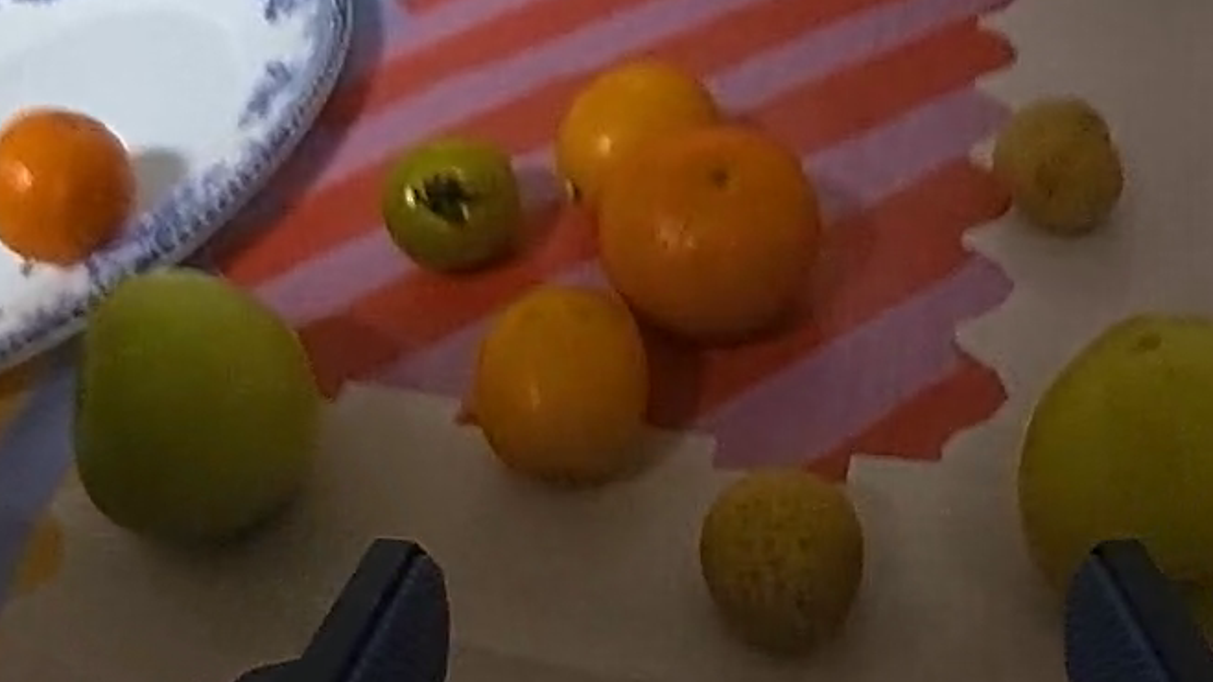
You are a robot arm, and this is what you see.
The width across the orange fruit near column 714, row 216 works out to 1.7 in.
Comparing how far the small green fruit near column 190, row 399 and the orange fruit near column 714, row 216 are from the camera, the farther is the orange fruit.
